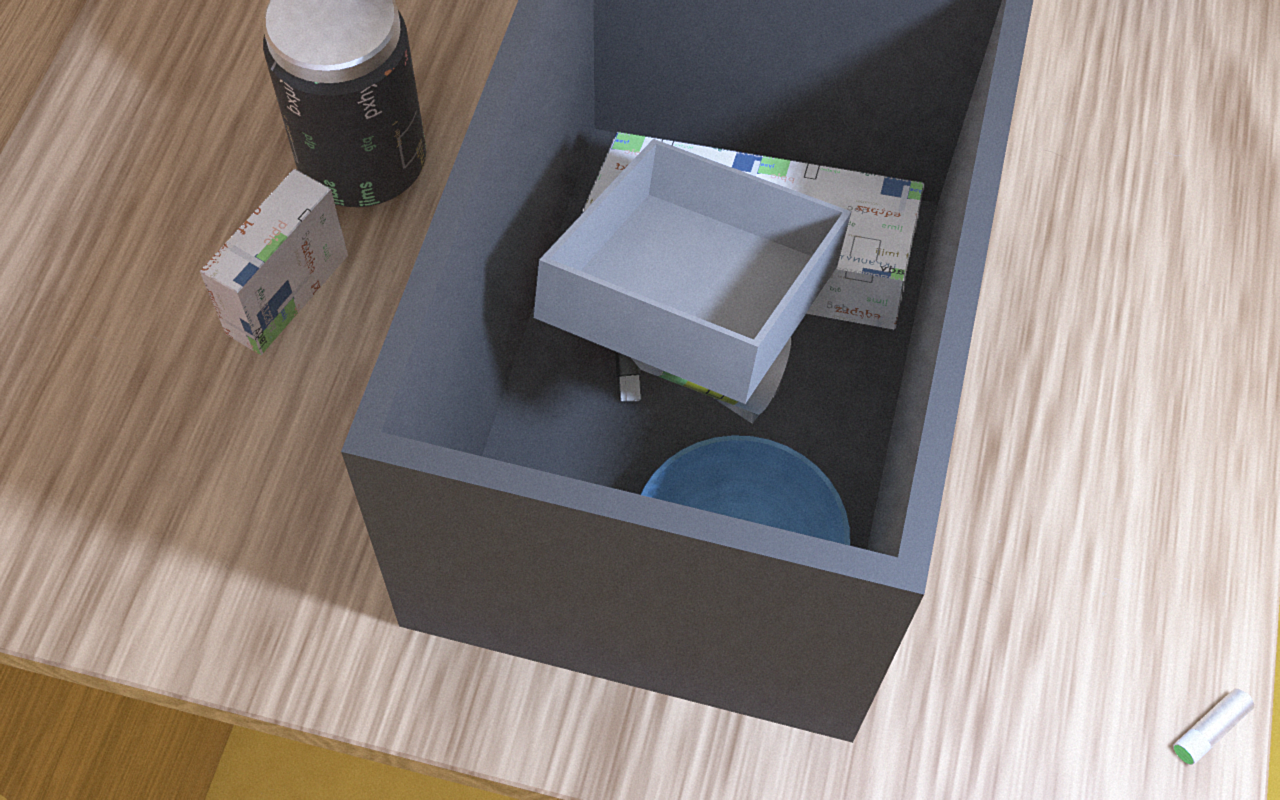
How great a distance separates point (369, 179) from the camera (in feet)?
3.25

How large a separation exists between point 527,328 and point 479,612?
215 mm

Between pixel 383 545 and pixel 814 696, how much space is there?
23.3 cm

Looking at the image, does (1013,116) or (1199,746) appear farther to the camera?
(1013,116)

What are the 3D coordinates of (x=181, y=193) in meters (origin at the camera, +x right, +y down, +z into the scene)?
(-0.298, -0.134, 1.023)

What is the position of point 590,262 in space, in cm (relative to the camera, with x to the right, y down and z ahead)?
(-2.7, -7.4, 84.5)

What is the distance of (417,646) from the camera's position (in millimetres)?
879

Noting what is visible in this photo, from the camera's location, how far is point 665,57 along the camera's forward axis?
3.186 feet

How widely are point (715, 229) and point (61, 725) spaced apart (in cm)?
79.4

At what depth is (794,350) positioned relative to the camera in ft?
3.19

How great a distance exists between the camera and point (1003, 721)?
0.86 m

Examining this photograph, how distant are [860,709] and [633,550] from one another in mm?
181

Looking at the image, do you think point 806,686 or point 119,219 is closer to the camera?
point 806,686

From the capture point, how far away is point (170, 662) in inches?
34.33

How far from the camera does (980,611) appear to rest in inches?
35.24

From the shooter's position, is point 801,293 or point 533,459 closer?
point 801,293

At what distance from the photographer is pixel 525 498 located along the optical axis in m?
0.68
